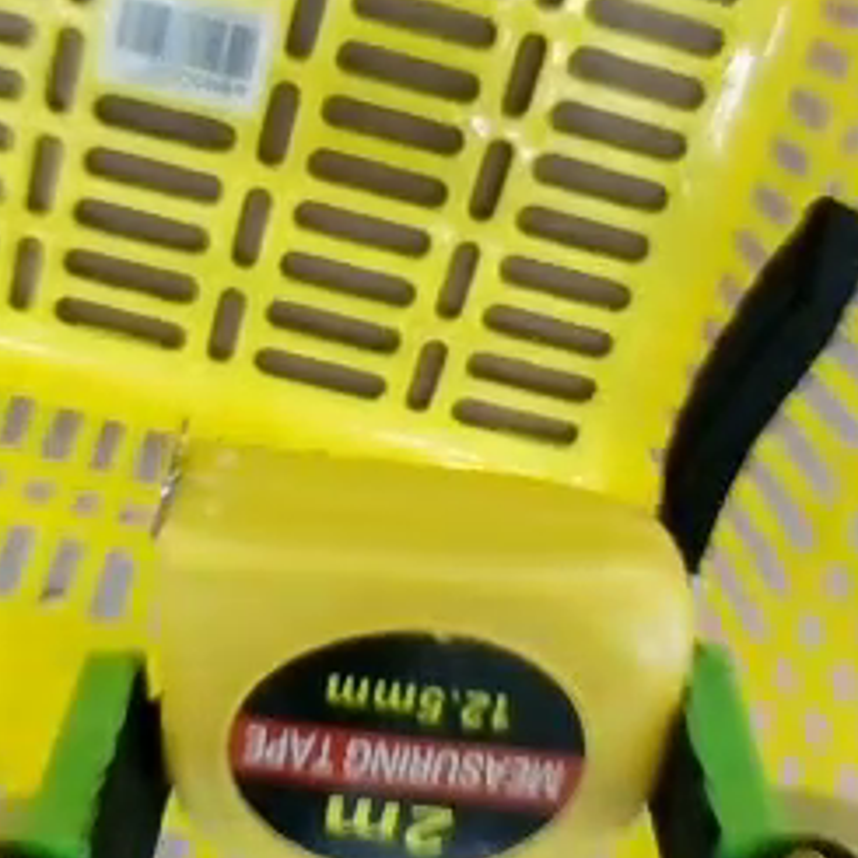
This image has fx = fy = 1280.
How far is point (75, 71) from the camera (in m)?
0.275
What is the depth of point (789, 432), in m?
0.258
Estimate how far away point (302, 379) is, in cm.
30.6
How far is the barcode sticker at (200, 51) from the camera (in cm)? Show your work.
True size ≈ 3.6 cm
Edge pixels: (109, 31), (267, 66)
Size in pixels = √((267 − 109)² + (66 − 31)²) = 162 px
Distance from the camera = focal length × true size ÷ size in pixels = 1280 × 3.6 ÷ 162 = 28.4 cm
